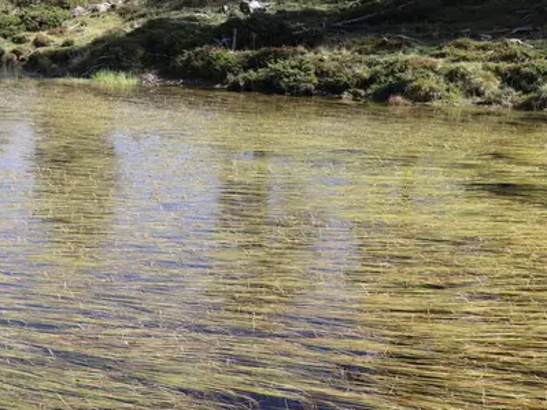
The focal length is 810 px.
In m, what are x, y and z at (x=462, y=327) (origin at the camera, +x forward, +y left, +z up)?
(4.41, -1.03, -0.66)

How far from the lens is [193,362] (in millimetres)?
3909

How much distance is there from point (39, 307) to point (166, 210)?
8.89ft

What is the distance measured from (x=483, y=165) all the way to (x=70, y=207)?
523 cm

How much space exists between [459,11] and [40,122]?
16914mm

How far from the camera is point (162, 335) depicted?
4257 millimetres

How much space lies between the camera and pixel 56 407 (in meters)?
3.46

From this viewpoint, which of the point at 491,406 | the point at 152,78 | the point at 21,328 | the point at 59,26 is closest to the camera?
the point at 491,406

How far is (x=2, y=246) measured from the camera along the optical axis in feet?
19.6

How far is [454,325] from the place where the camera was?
14.5ft

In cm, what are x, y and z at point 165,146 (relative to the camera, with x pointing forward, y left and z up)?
(1141, 153, 84)

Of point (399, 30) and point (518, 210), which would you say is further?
point (399, 30)

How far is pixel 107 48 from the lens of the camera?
27656mm

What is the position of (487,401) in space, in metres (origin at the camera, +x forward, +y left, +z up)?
(3.53, -0.93, -0.85)

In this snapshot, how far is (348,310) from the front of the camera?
15.4 ft

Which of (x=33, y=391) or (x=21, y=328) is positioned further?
(x=21, y=328)

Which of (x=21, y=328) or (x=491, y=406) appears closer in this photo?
(x=491, y=406)

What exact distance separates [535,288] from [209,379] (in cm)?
237

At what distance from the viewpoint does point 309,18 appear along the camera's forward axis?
2807 centimetres

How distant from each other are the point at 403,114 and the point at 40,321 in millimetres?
12961

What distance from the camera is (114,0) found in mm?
36391

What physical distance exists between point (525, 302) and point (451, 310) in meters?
0.49

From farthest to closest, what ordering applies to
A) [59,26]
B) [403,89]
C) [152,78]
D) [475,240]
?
[59,26] → [152,78] → [403,89] → [475,240]
